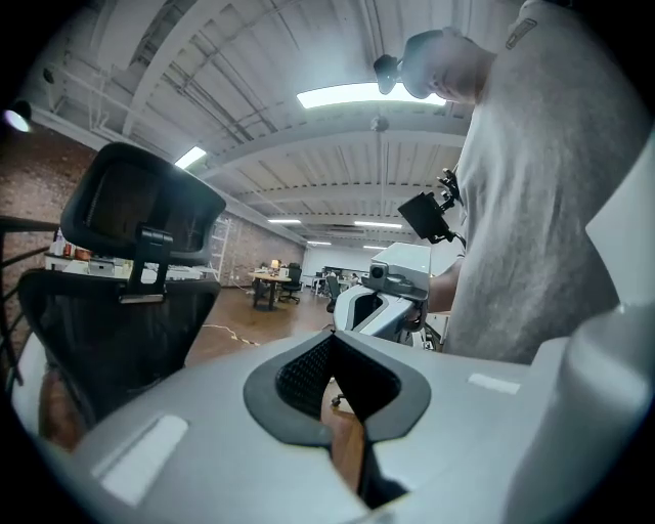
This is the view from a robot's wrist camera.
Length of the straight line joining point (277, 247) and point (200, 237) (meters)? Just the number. 5.60
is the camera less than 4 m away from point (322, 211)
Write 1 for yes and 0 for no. 0
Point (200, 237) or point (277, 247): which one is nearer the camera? point (200, 237)
